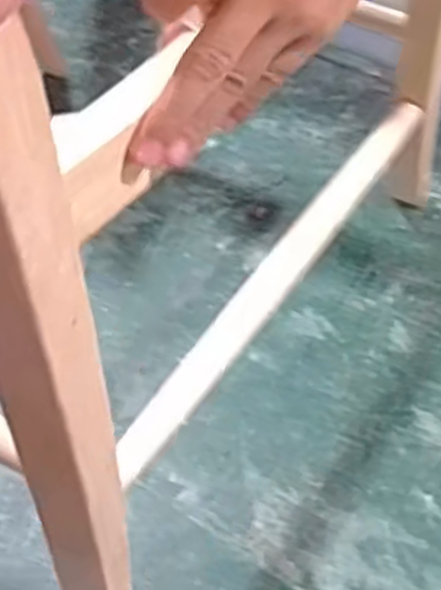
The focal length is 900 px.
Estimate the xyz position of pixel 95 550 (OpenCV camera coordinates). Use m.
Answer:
(-0.066, 0.131, 0.490)

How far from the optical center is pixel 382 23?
2.193ft

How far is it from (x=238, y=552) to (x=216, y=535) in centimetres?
2.0

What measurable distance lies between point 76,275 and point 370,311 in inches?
18.36

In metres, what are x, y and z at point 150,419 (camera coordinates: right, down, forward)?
(-0.043, 0.074, 0.565)

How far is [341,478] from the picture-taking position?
70.6 centimetres

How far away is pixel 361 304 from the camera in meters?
0.802

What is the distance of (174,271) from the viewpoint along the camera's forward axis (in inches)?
32.57

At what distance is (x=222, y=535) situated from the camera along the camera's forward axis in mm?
684

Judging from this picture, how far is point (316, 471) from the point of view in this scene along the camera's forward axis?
71.1cm

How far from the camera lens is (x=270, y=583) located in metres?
0.666

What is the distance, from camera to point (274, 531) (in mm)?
684

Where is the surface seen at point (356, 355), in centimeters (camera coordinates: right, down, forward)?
(11.4, 4.9, 77.2)

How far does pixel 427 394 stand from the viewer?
0.747m

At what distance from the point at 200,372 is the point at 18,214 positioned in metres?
0.304

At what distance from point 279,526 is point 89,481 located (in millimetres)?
261

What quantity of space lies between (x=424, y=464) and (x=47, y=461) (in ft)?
1.221

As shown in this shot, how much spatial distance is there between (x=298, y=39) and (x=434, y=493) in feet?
1.412
